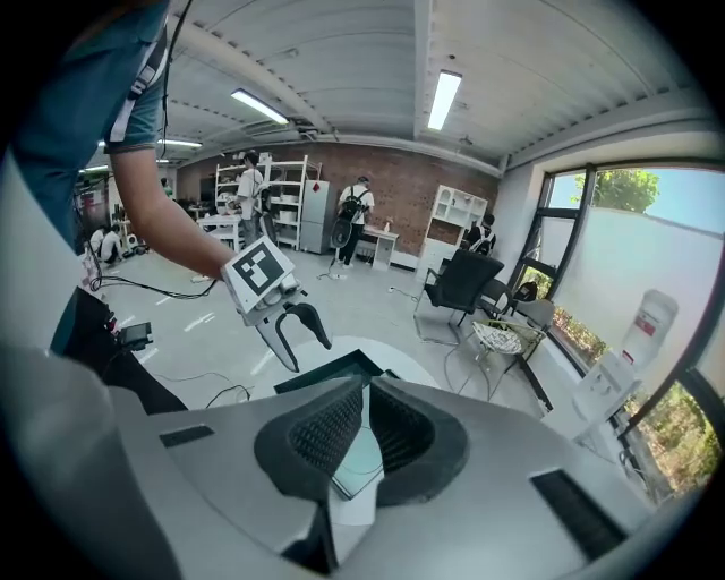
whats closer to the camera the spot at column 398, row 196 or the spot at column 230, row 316 spot at column 230, row 316
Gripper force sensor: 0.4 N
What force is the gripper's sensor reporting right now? The gripper's force sensor is reporting 0.4 N.
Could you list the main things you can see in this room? People, chairs, shelves, fridge, windows, ceiling lights, gripper
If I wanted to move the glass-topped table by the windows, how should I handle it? Clear off anything resting on top, then lift it gently by its frame and keep it level.
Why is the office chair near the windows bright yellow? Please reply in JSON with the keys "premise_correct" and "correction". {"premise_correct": false, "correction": "The chair near the windows is black, not bright yellow."}
